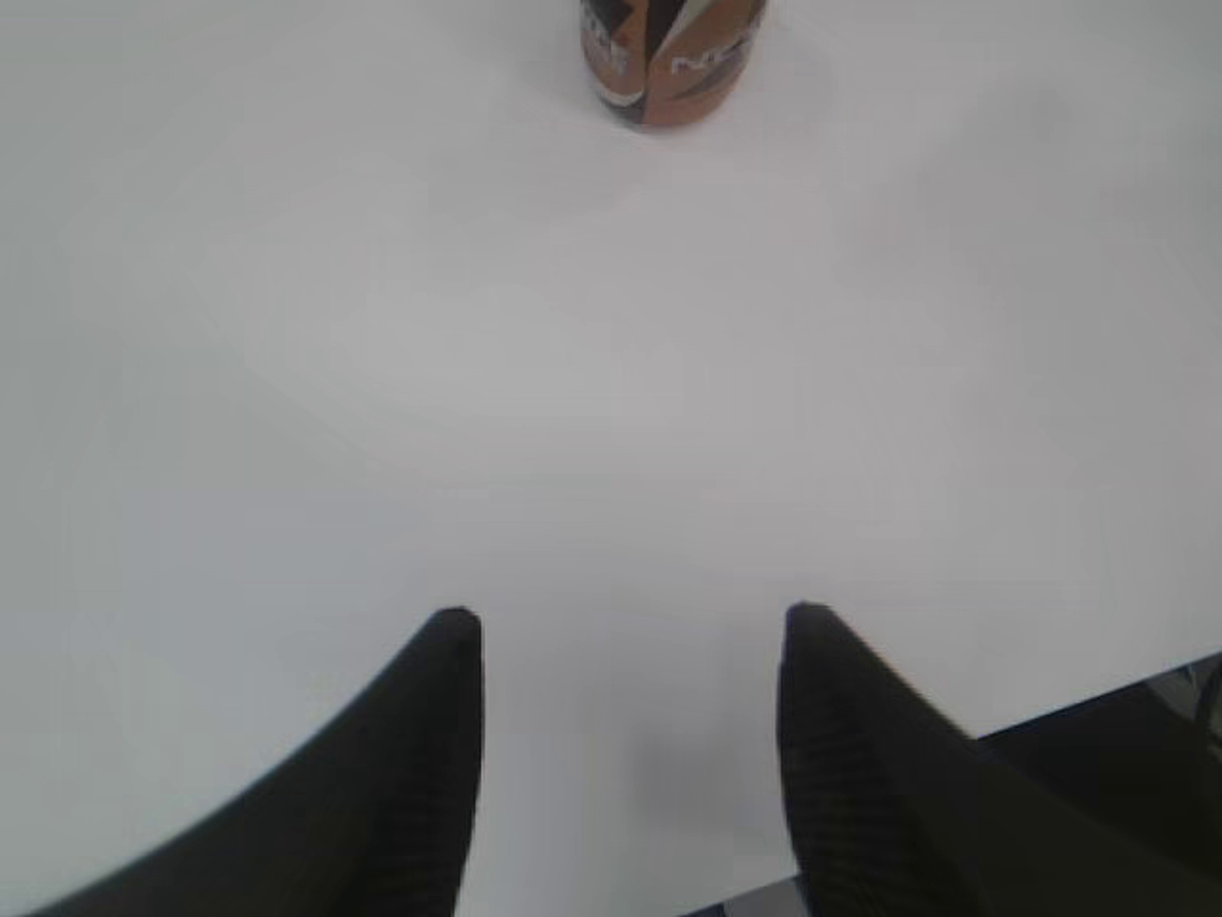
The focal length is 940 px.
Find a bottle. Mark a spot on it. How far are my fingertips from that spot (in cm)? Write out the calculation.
Where the fingertips would meet: at (630, 674), depth ≈ 12.0 cm
Bottle: at (663, 58), depth ≈ 27.4 cm
Forward = object depth - fingertip depth = 27.4 - 12.0 = 15.4 cm
Right of the fingertips ≈ 1.2 cm
Down from the fingertips ≈ -13.9 cm
Straight-line distance = √(forward² + right² + down²) = √(15.4² + 1.2² + (-13.9)²) = 20.8 cm
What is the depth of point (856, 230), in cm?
33.8
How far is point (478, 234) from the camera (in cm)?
33.7
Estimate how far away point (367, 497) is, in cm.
33.6
